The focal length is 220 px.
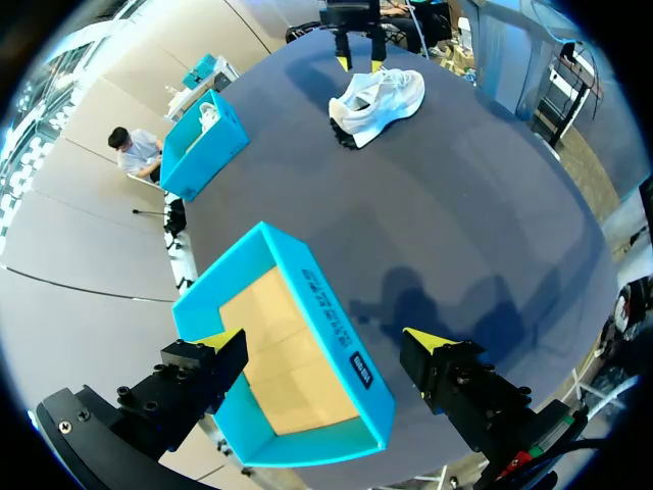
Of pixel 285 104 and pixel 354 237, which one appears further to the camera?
pixel 285 104

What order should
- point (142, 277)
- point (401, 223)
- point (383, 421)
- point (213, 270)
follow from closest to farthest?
point (383, 421)
point (213, 270)
point (401, 223)
point (142, 277)

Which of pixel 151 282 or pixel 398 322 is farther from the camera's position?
pixel 151 282

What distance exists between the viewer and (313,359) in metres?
0.377

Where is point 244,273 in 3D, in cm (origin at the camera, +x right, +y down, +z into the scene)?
(-16.0, 4.6, 40.8)

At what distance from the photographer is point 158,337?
1095 millimetres

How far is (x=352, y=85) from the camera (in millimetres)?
376

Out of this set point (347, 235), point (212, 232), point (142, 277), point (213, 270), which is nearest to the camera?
point (213, 270)

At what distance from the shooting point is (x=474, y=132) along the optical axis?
0.349 m

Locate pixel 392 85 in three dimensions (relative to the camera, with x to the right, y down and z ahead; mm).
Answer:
(143, -348, 342)

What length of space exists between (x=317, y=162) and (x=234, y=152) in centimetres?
31.5

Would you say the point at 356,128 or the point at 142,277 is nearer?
the point at 356,128

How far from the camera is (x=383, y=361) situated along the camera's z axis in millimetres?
336

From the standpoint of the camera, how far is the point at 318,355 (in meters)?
0.375

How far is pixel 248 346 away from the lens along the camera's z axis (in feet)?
1.426

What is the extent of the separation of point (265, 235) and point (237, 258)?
0.089m

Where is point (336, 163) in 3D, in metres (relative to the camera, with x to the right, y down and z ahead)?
(0.026, -0.193, 0.457)

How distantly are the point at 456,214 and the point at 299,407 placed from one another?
1.620 ft

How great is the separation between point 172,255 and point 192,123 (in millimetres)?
1624

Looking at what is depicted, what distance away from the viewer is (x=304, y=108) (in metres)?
0.543

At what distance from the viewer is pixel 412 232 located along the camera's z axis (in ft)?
1.205

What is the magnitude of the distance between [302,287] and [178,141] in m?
0.917

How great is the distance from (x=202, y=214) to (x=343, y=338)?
1.866 feet
